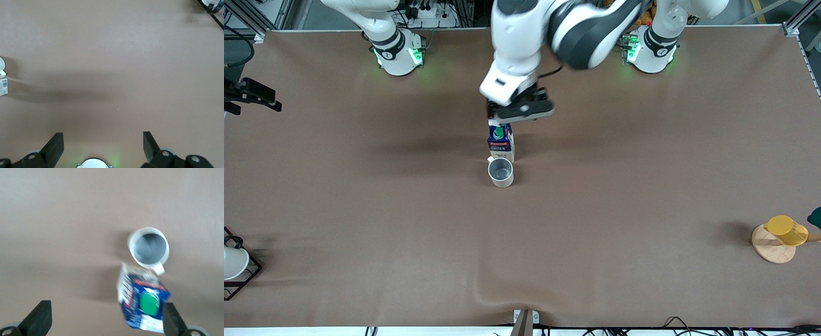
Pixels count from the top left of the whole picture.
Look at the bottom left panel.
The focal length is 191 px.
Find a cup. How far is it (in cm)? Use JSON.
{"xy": [148, 247], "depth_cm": 50.7}
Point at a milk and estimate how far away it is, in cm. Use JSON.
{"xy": [143, 301], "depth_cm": 30.7}
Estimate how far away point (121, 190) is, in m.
0.491
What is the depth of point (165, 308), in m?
0.142
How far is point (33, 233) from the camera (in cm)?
48.9
